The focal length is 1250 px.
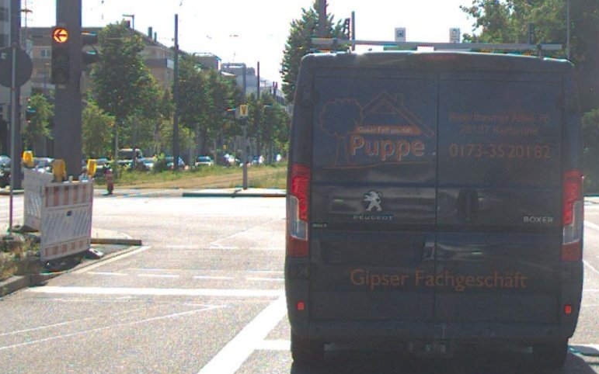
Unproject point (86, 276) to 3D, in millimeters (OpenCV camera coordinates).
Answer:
(-2604, 1051, 16006)

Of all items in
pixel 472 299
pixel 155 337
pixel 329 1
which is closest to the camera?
pixel 472 299

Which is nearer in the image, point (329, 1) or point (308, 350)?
point (308, 350)

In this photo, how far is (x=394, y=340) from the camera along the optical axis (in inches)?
323

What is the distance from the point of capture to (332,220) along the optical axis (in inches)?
324

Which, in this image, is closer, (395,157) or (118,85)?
(395,157)

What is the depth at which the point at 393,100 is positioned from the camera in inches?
323

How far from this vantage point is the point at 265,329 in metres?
11.2

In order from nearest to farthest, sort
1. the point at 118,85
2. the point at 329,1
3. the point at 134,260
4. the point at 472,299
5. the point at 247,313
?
1. the point at 472,299
2. the point at 247,313
3. the point at 134,260
4. the point at 329,1
5. the point at 118,85

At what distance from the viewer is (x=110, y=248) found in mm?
19623

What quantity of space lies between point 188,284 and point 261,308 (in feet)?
8.66

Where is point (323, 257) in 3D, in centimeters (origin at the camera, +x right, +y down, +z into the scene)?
(16, 44, 825)

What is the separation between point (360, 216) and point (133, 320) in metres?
4.15

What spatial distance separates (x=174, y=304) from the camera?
42.6 ft

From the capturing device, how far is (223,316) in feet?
39.7

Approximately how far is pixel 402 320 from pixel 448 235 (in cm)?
61

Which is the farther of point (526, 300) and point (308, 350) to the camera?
point (308, 350)

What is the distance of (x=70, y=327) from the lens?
11267 mm

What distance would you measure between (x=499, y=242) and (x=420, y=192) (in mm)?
611

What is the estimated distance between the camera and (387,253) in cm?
832

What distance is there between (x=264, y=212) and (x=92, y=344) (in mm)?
21223

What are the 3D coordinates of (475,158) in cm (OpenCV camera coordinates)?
(114, -18, 814)

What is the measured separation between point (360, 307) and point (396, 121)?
1.18m
